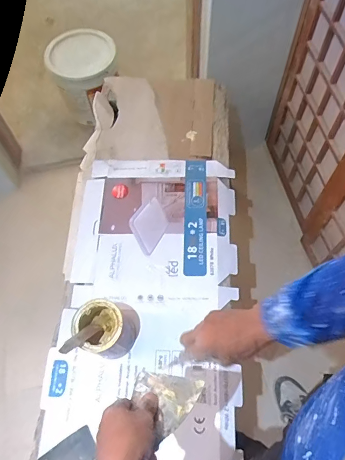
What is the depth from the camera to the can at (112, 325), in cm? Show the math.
Edges: (71, 328), (140, 328)
Physical size across the line of sight: about 15.7 cm
Apparent size = 140 - 71 = 69 px
Focal length: about 360 px
Depth = focal length * physical size / apparent size = 360 * 15.7 / 69 = 81.9 cm
